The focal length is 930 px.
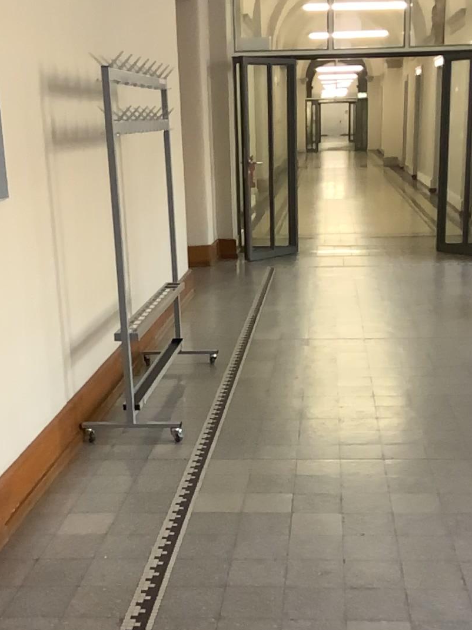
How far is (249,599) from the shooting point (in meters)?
3.01

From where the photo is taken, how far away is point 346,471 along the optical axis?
4.05 meters

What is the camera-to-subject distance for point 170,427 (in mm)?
4653

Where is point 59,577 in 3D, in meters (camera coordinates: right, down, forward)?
(-0.61, 0.90, 3.19)

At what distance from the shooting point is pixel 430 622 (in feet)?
9.27

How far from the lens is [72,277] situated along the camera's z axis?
4.85 m

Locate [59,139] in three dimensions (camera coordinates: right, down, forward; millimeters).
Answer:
(-868, -859, 4697)

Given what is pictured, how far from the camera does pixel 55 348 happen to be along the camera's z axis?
446 centimetres

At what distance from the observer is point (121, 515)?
3.68 metres

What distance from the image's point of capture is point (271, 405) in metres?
4.91

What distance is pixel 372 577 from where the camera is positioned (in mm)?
3120
